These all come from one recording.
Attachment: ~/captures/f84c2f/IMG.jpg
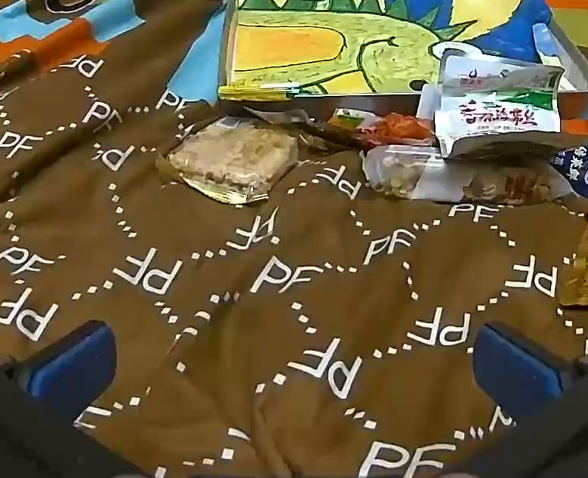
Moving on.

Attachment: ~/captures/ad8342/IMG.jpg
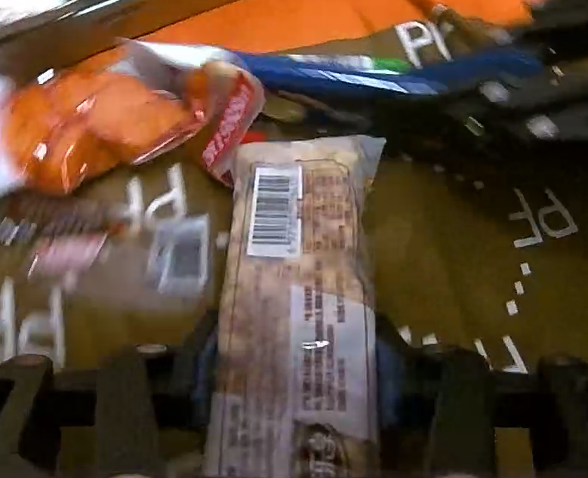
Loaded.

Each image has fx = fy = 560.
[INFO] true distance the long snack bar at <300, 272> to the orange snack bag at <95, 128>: 3.6in
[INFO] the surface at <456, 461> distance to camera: 2.6in
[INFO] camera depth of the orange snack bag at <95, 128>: 7.0in
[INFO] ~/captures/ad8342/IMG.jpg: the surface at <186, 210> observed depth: 7.5in
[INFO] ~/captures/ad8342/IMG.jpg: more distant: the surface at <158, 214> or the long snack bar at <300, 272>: the surface at <158, 214>
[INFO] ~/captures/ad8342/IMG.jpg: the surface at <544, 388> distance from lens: 3.5in
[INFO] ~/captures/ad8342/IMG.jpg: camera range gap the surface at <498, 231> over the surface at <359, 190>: 1.3in
